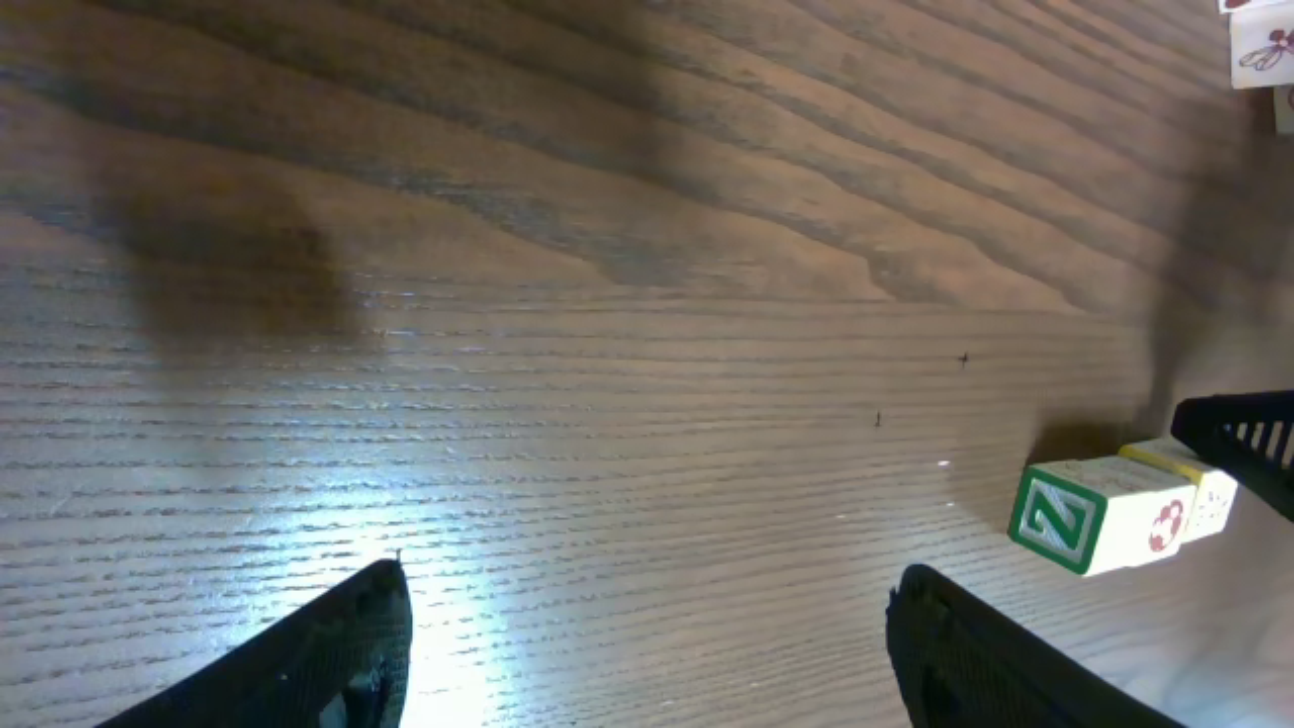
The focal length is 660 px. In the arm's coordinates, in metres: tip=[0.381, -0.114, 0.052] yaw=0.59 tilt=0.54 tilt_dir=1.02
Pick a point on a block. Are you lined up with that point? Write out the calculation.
Block: pixel (1102, 508)
Going straight down, the gripper lands at: (517, 456)
Error right in the picture: about 0.184 m
Error up in the picture: about -0.039 m
Picture right, in the arm's axes = (cos(yaw), sin(yaw)) = (cos(0.59), sin(0.59)) = (0.831, 0.556)
Picture up, in the arm's axes = (-sin(yaw), cos(yaw)) = (-0.556, 0.831)
Move = error right * picture right + error up * picture up = 0.184 * (0.831, 0.556) + (-0.039) * (-0.556, 0.831) = (0.175, 0.070) m
New position = tip + move = (0.381, -0.114) + (0.175, 0.070) = (0.556, -0.044) m
Length of the move = sqrt(0.175^2 + 0.070^2) = 0.188 m
Lined up (within 0.02 m)? 0.188 >= 0.02, so no
